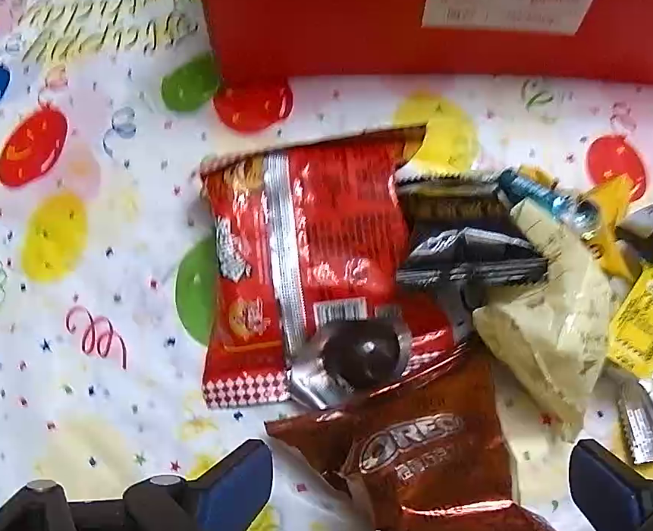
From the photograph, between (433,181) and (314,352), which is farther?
(433,181)

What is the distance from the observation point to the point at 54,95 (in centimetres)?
29.8

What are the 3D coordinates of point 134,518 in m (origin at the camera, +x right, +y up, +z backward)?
(-0.035, -0.042, -0.087)

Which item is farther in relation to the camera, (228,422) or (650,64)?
(650,64)

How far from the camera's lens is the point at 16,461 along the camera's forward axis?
0.215 meters

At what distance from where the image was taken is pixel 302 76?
291 millimetres

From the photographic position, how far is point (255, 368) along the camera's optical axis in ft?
0.724

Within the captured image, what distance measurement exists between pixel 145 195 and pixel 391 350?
141 mm

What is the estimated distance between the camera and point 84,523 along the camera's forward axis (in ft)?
0.291

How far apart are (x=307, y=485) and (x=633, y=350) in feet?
0.458

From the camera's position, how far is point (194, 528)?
0.083 meters

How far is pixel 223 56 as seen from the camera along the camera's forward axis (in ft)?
0.893

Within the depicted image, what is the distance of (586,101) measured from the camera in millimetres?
284

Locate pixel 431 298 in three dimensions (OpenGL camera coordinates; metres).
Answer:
(0.042, -0.013, -0.222)

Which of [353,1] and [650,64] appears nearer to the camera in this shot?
[353,1]

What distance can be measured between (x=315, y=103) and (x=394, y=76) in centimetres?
4.5

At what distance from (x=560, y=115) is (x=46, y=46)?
0.317 metres
